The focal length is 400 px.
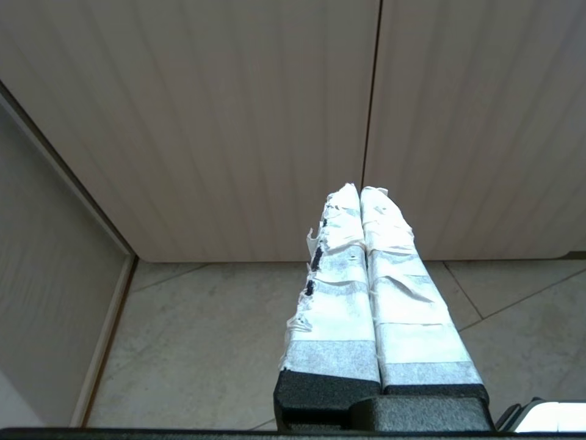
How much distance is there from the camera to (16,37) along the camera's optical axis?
1.422 feet

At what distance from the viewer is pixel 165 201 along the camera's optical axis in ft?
2.13

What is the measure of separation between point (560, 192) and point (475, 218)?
0.13m

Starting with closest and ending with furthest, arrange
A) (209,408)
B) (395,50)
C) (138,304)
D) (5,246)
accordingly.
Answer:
(395,50) → (5,246) → (209,408) → (138,304)

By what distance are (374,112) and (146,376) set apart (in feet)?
1.97

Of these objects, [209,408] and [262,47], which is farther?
[209,408]

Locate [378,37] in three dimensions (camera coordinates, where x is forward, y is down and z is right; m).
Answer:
(0.402, -0.186, 0.088)

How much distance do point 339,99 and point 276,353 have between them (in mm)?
483

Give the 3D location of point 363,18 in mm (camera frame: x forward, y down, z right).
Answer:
(384, -196, 69)

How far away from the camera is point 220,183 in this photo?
1.987ft

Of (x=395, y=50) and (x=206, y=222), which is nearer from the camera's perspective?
(x=395, y=50)

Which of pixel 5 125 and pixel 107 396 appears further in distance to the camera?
pixel 107 396

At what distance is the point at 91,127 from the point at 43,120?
56mm

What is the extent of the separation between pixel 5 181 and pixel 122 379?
387 millimetres

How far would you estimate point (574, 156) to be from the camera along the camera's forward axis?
1.704 ft

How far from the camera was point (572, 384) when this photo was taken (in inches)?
25.85

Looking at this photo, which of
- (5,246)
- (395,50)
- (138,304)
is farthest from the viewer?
(138,304)

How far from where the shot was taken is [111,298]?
79.1 centimetres

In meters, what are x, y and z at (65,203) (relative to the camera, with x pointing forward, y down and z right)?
(0.666, -0.026, -0.361)

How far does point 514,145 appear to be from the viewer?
0.51m

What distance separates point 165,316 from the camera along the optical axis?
801 mm

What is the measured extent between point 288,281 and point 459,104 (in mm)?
496

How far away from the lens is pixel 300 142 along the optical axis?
526 mm
